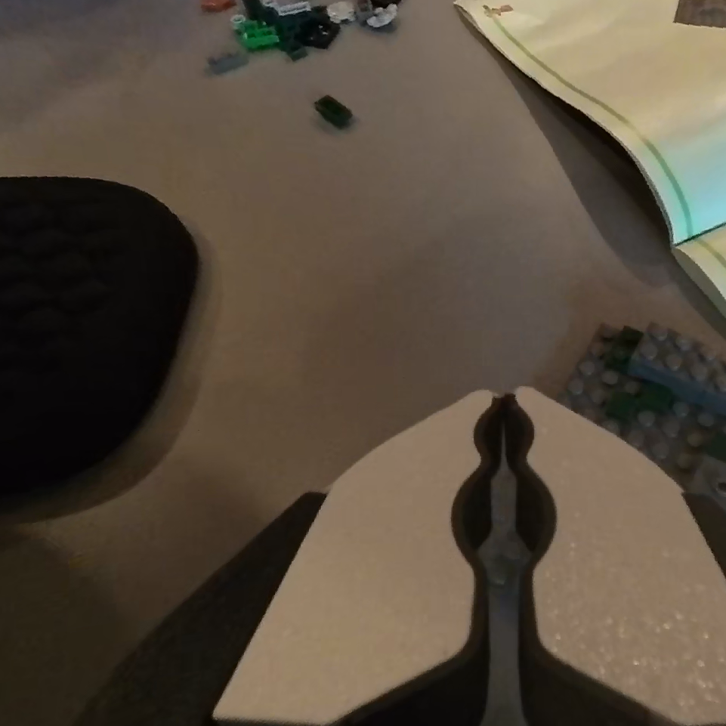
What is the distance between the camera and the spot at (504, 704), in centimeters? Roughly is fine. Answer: Its depth is about 14 centimeters.
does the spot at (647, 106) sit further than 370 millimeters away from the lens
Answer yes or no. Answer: No.
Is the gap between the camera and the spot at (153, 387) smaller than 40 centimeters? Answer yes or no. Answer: Yes.
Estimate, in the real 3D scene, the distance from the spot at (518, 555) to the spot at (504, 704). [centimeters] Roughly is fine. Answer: Roughly 4 centimeters in a straight line.
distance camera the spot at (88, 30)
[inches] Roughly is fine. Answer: Somewhere near 15 inches.
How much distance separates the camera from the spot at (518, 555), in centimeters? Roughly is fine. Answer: Estimated at 16 centimeters.
